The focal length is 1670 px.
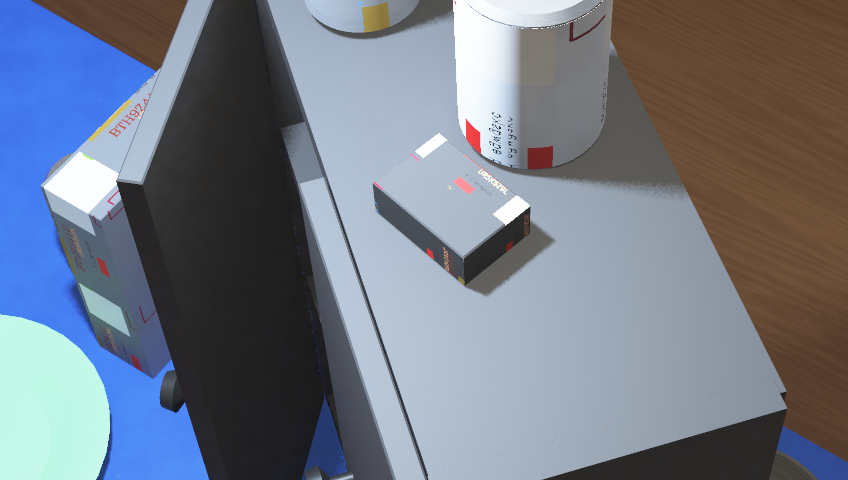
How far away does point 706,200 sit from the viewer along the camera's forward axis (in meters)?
2.42

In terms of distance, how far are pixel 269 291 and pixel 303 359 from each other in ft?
0.47

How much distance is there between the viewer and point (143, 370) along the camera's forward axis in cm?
137.3

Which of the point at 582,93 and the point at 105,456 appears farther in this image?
the point at 105,456

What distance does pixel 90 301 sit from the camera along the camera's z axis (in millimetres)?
1331

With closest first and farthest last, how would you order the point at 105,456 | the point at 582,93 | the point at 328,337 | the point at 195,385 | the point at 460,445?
1. the point at 460,445
2. the point at 582,93
3. the point at 328,337
4. the point at 195,385
5. the point at 105,456

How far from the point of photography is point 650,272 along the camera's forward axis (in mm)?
789

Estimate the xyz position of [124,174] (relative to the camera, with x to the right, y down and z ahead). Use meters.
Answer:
(-0.150, -0.033, 0.838)

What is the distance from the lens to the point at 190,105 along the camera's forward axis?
894 mm

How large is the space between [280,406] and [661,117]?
142.0cm

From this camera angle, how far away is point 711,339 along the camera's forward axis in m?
0.77

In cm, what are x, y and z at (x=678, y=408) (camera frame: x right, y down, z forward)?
(11.3, 7.5, 74.5)

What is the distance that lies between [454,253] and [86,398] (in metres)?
0.65

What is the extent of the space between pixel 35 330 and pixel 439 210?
688 millimetres

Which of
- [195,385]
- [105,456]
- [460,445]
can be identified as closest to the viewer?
[460,445]

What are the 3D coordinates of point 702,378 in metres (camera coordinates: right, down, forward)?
(0.125, 0.062, 0.754)

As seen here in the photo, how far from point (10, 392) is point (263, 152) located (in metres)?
0.43

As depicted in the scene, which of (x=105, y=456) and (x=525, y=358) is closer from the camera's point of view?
(x=525, y=358)

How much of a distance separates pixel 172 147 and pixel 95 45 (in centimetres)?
76.0

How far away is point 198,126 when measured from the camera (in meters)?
0.91

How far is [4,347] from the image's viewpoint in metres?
1.38

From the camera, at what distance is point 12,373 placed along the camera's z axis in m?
1.38
